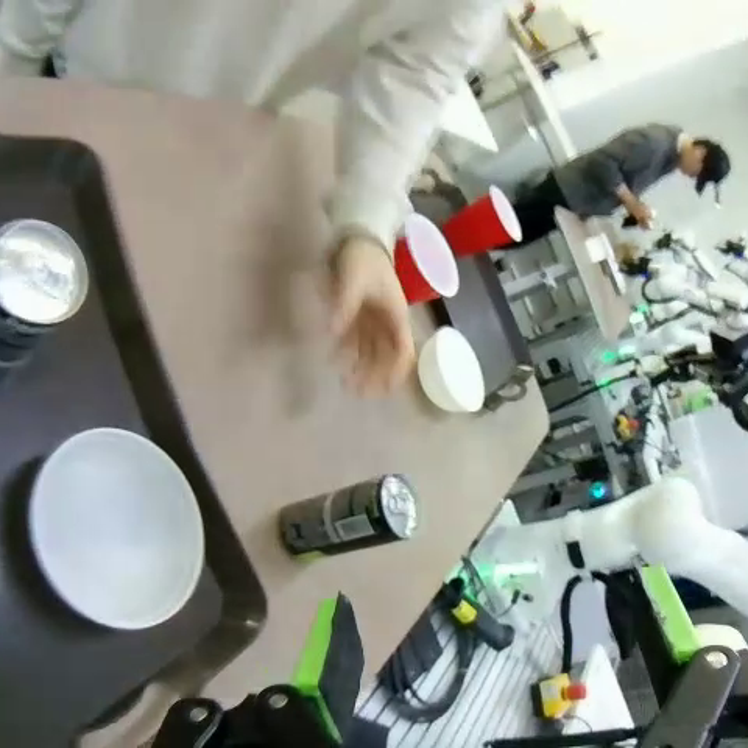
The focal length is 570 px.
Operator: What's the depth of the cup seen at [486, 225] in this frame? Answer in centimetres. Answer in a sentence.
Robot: The camera sees the cup seen at [486, 225] at a depth of 84.8 cm.
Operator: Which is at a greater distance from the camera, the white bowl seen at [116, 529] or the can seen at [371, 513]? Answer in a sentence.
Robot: Comparing how far the white bowl seen at [116, 529] and the can seen at [371, 513] are from the camera, the farther is the can.
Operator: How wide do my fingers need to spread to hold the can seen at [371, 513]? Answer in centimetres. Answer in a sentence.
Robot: The breadth of the can seen at [371, 513] is about 4.9 cm.
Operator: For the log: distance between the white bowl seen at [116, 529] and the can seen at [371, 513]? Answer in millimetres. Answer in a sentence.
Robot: The direct distance between the white bowl seen at [116, 529] and the can seen at [371, 513] works out to 189 mm.
